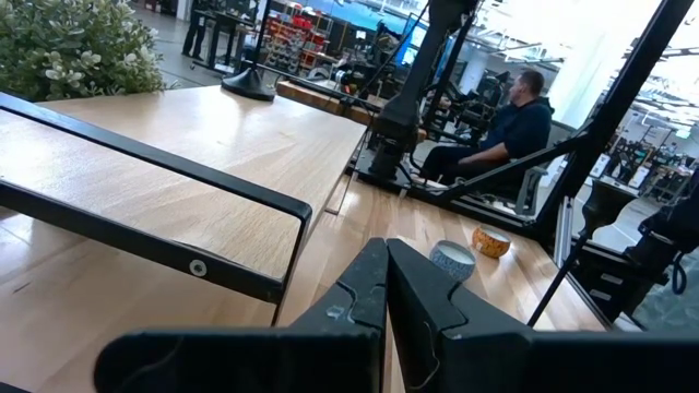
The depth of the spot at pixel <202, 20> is 129.9 inches.
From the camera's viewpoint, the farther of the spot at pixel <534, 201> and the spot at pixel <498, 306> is the spot at pixel <534, 201>.
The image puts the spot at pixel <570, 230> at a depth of 26.6 inches.
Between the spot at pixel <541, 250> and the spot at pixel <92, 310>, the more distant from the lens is the spot at pixel <541, 250>.
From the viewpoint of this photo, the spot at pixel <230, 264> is 6.2 inches away.
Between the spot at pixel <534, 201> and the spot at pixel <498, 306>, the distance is 18.5 inches.
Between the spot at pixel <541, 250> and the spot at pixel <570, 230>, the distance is 3.3 inches.
